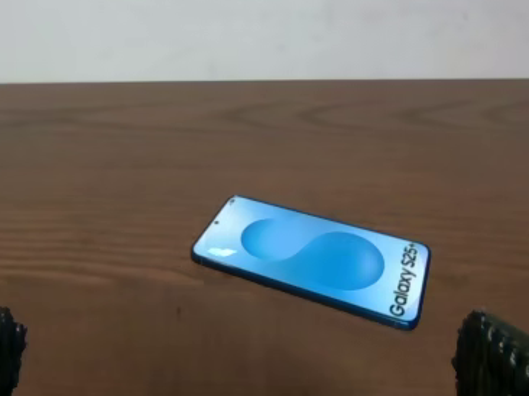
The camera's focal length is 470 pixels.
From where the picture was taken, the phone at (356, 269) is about 31.6 centimetres away.
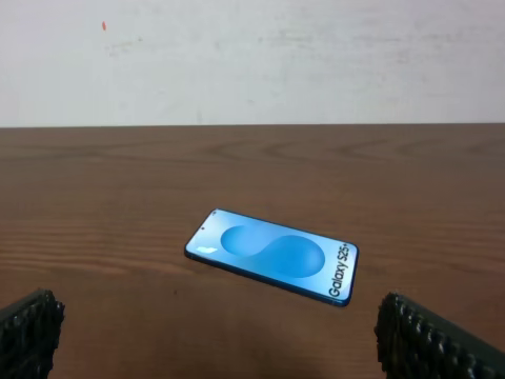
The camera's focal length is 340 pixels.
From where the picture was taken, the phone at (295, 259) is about 32.0 centimetres away.
